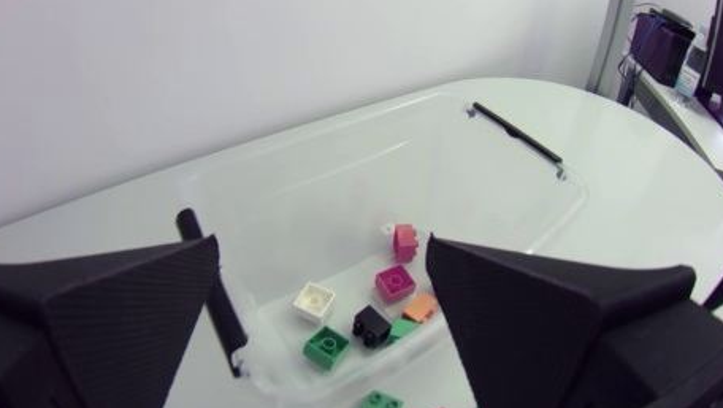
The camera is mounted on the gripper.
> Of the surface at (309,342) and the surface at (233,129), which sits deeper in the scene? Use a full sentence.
Given the surface at (309,342) and the surface at (233,129), the farther one from the lens is the surface at (233,129).
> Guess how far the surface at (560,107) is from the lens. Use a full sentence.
The range from the camera to the surface at (560,107) is 71.5 centimeters.
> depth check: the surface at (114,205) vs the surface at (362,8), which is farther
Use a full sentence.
Of the surface at (114,205) and the surface at (362,8), the one farther from the camera is the surface at (362,8).
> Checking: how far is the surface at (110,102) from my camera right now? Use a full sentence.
From where the picture was taken, the surface at (110,102) is about 40.5 centimeters away.
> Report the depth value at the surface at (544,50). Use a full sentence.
The distance between the camera and the surface at (544,50) comes out to 93.9 centimeters.
